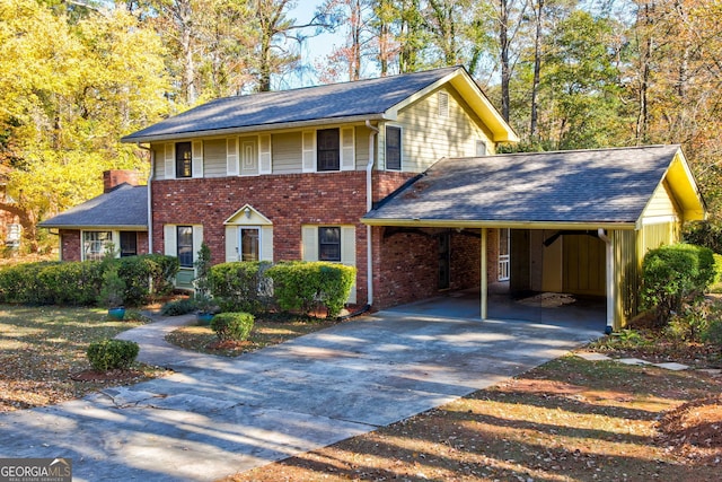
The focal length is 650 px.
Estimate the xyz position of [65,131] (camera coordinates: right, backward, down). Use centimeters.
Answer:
(-1275, -2803, -473)

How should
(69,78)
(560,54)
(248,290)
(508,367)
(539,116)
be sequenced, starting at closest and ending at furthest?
(508,367) → (248,290) → (69,78) → (560,54) → (539,116)

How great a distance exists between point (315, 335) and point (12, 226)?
97.8 ft

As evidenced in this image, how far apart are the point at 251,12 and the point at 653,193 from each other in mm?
29173

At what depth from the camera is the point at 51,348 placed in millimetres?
12547

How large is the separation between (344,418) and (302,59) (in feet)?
109

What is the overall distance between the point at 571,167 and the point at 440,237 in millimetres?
4363

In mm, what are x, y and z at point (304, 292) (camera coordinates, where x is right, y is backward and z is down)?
(-1325, -15086, 1207)

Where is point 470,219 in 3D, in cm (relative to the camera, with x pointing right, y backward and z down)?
(240, -1415, -47)

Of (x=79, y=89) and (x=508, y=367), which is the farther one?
(x=79, y=89)

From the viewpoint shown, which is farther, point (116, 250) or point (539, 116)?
point (539, 116)

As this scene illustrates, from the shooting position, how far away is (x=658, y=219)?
15734mm

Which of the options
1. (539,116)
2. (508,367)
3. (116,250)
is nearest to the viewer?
(508,367)

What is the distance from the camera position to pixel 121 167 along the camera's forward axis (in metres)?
29.2

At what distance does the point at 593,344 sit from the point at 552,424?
5.03 m

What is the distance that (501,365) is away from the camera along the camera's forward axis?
35.9 feet

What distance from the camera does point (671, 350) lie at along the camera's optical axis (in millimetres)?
11680

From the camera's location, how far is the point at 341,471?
648cm

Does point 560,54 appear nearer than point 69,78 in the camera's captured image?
No

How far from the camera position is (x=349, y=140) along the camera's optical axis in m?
16.5

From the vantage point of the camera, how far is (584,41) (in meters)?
29.8

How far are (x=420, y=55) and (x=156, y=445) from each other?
30779 mm

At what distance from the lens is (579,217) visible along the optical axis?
12.8m
